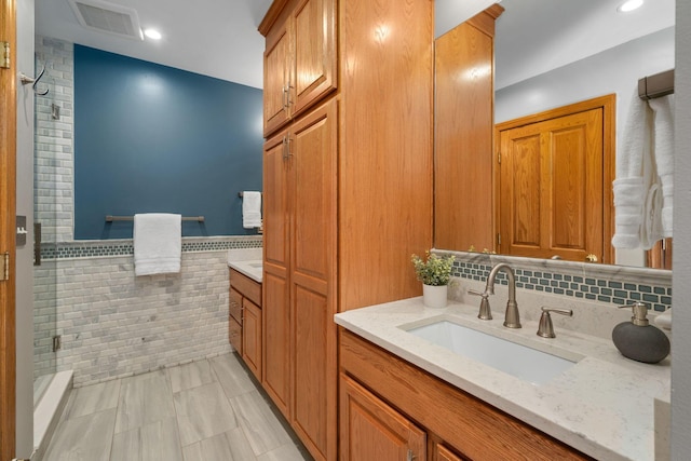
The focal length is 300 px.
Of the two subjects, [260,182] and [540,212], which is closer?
[540,212]

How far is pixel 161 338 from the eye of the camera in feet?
8.17

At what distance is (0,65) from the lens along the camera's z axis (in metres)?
1.07

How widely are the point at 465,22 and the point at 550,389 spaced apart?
1445 millimetres

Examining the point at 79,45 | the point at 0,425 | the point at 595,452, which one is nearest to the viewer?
the point at 595,452

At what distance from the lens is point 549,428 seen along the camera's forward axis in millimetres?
539

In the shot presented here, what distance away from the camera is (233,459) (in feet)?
5.08

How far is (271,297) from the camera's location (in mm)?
1796

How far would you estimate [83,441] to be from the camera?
167 cm

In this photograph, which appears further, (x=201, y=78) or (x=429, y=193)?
(x=201, y=78)

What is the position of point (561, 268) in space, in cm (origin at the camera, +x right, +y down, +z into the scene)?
(75, 13, 103)

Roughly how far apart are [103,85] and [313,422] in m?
2.83

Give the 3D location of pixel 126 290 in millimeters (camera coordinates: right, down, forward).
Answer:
(-1750, 484, 2383)

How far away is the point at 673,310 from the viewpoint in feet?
1.11

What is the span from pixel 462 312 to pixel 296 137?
1119 mm

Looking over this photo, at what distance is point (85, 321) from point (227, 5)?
96.2 inches

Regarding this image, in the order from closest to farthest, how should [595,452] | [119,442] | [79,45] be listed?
[595,452]
[119,442]
[79,45]

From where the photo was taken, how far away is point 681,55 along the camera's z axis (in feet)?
1.10

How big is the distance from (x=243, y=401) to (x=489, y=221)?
194 centimetres

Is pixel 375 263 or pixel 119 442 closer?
pixel 375 263

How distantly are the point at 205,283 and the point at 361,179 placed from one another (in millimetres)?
2069

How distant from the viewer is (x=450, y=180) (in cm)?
142

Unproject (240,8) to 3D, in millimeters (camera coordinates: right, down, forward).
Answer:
(-658, -1390, 1860)
